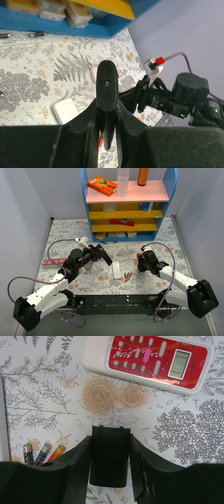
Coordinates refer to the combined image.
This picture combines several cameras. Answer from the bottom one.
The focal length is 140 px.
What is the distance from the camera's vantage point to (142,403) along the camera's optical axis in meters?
0.17

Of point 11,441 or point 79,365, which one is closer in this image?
point 79,365

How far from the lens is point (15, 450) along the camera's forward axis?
0.20m

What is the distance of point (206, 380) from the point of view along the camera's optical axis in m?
0.15

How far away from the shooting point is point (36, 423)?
186 millimetres

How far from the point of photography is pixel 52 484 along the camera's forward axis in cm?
5.3

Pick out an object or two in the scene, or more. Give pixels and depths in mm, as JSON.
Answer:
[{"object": "flat black plate", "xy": [110, 460], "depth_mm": 139}]

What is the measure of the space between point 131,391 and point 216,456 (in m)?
0.13

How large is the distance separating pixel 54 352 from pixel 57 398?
5.7 centimetres

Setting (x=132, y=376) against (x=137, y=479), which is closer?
(x=137, y=479)

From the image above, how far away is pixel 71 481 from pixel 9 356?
0.614ft

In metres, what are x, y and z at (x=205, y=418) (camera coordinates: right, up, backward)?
(0.111, 0.003, -0.162)

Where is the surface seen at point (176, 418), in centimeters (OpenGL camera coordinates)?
(7.8, 0.4, -16.6)

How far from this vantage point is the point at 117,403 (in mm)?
170

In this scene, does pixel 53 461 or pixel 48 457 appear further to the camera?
pixel 48 457

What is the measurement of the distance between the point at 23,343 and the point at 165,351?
0.17 metres

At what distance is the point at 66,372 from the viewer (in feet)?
0.56

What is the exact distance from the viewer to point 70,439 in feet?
0.61
